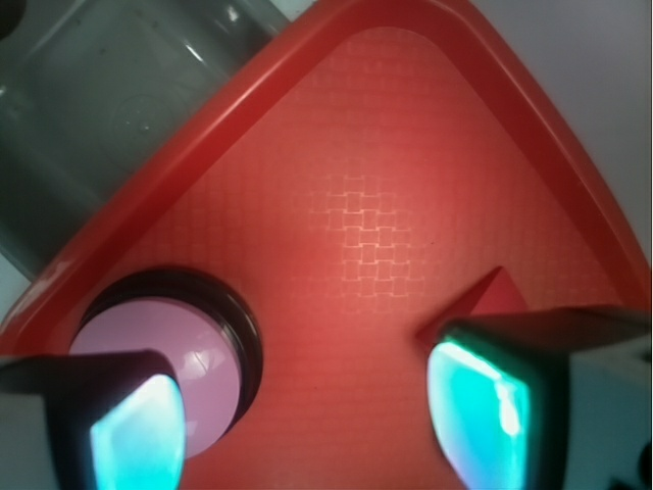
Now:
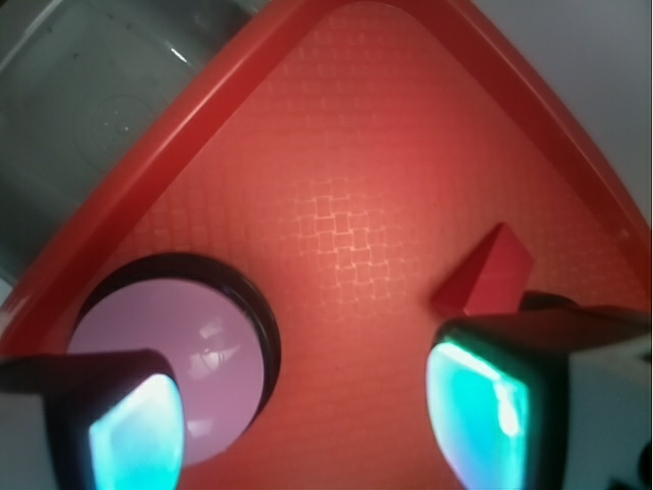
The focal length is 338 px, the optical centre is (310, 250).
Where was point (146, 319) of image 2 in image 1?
[142, 329]
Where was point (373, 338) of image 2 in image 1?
[354, 372]
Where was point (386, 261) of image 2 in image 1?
[379, 302]
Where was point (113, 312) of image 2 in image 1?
[114, 319]
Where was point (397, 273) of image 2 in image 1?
[388, 315]
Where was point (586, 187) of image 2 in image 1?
[603, 257]
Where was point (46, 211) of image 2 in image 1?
[69, 208]
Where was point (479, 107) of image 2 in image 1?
[505, 161]
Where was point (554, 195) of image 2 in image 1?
[568, 261]
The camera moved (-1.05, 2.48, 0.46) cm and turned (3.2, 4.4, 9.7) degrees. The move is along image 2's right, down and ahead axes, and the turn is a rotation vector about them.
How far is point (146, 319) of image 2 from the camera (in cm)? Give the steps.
Match in image 1: (142, 329)
Lens distortion: small
Corrected for the turn = (142, 329) rotated by (-3.2, -4.4, -9.7) degrees = (124, 384)
Parallax in y = 384 - 319 = 65 px
Pixels from centre = 384 - 250 = 134 px
Depth = (focal length * move down - pixels from centre * move ahead) / parallax = (338 * 2.48 - 134 * 0.46) / 65 = (838.24 - 61.64) / 65 = 776.6 / 65 = 11.9 cm
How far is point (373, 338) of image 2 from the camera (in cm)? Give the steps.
Match in image 1: (354, 372)
Lens distortion: small
Corrected for the turn = (354, 372) rotated by (-3.2, -4.4, -9.7) degrees = (350, 385)
Parallax in y = 385 - 338 = 47 px
Pixels from centre = 385 - 250 = 135 px
Depth = (focal length * move down - pixels from centre * move ahead) / parallax = (338 * 2.48 - 135 * 0.46) / 47 = (838.24 - 62.1) / 47 = 776.14 / 47 = 16.5 cm
